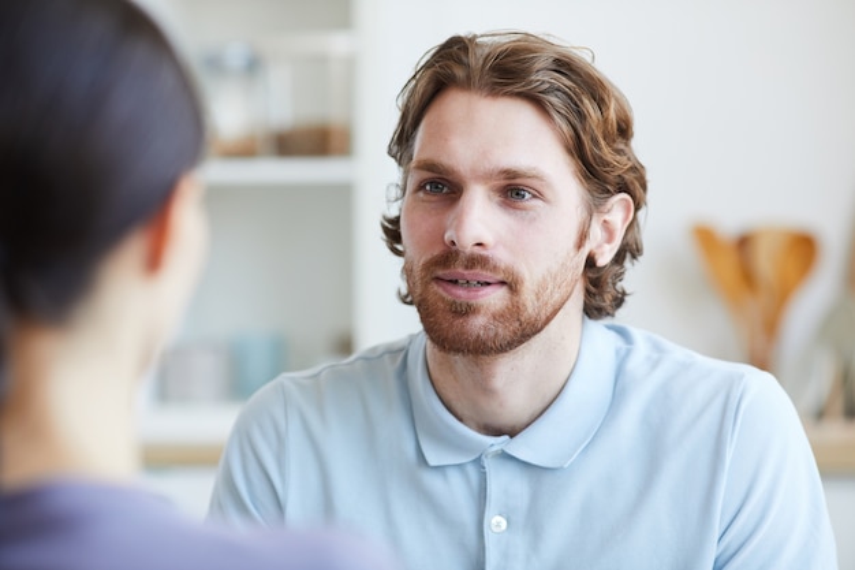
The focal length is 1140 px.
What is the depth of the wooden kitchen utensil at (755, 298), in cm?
256.2
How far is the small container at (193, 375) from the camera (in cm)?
276.0
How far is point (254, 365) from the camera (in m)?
2.793
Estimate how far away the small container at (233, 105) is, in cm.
270.1
